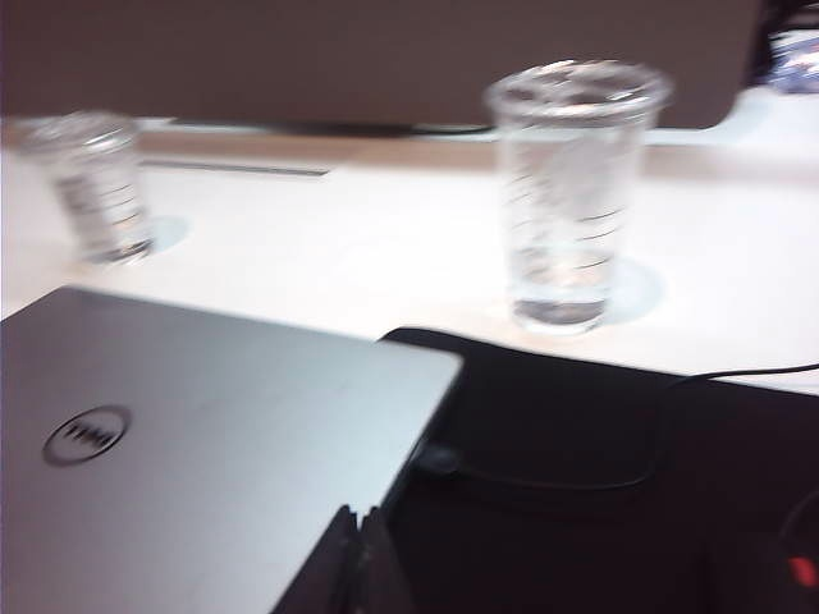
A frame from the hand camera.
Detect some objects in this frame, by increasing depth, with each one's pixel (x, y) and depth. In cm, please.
1. black cable: [438, 459], 27.2 cm
2. black desk mat: [737, 458], 27.2 cm
3. silver Dell laptop: [158, 458], 27.8 cm
4. clear plastic cup: [570, 145], 30.0 cm
5. clear plastic cup: [90, 159], 46.0 cm

